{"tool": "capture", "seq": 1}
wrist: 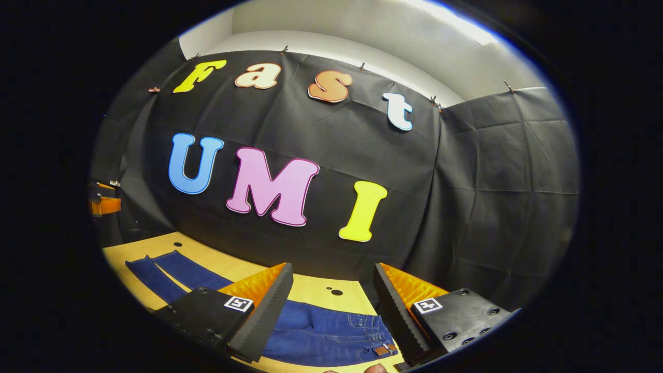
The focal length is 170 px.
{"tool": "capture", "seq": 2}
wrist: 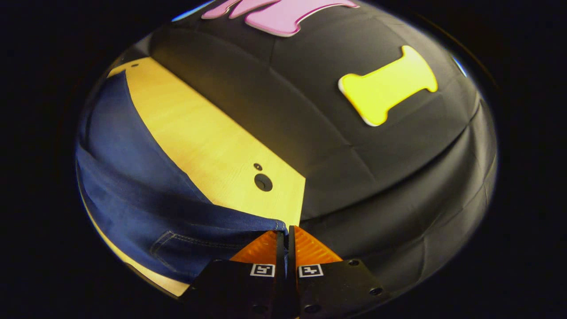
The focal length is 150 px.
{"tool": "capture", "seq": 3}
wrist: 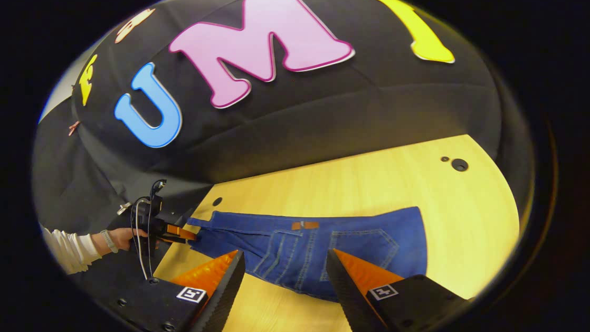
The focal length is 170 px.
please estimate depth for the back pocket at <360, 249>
26.7 centimetres
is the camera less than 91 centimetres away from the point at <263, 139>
yes
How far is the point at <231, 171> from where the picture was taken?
61.3 centimetres
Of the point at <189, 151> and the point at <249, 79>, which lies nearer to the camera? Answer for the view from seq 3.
the point at <249, 79>
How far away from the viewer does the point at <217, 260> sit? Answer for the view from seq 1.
59.2 centimetres
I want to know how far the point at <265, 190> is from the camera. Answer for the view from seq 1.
62.6 centimetres
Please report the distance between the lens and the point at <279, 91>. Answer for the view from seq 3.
37.3 centimetres
